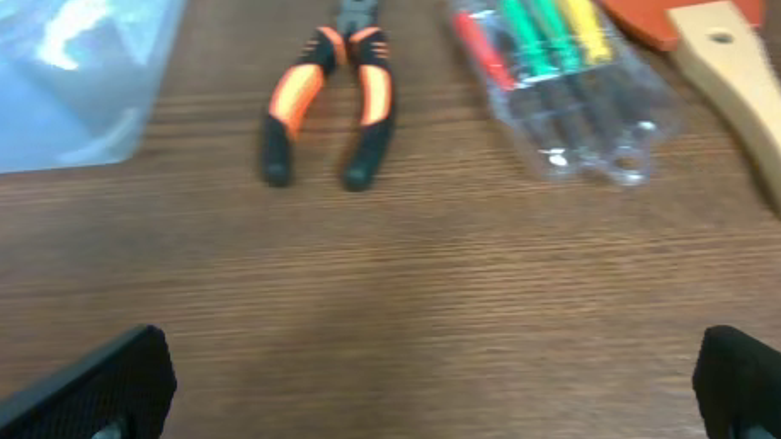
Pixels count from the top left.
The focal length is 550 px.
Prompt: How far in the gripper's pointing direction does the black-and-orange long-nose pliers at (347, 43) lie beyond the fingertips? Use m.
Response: It's 0.212 m.

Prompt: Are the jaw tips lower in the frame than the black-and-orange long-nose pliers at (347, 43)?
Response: Yes.

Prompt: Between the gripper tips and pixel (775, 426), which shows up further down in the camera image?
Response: In the camera image, pixel (775, 426) appears further down.

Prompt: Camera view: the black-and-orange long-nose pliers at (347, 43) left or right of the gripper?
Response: left

